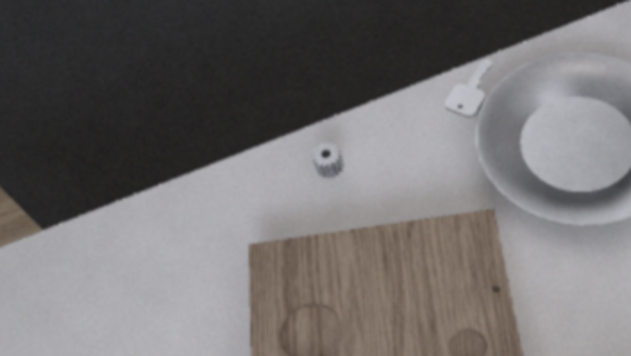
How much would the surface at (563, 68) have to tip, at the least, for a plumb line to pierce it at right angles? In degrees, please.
18

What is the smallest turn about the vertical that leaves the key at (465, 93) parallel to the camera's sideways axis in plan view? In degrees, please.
59

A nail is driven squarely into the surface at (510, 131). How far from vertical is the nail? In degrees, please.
27

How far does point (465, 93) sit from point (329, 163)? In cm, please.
11.7

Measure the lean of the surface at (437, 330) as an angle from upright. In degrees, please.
90

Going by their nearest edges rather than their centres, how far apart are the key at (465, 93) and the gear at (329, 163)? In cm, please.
8.6

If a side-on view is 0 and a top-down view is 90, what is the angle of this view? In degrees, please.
58

